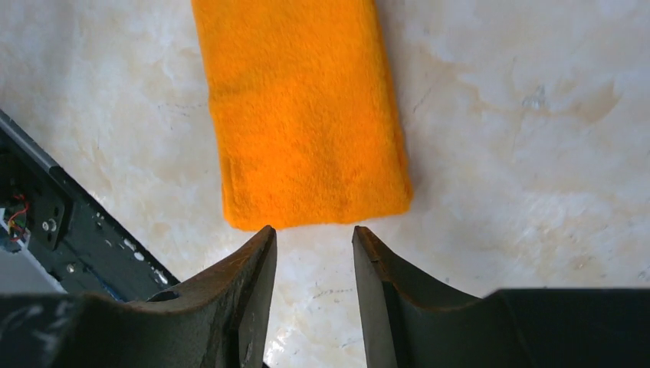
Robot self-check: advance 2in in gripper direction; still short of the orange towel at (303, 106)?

Yep

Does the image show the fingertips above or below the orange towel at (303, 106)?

Below

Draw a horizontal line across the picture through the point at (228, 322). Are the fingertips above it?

Yep

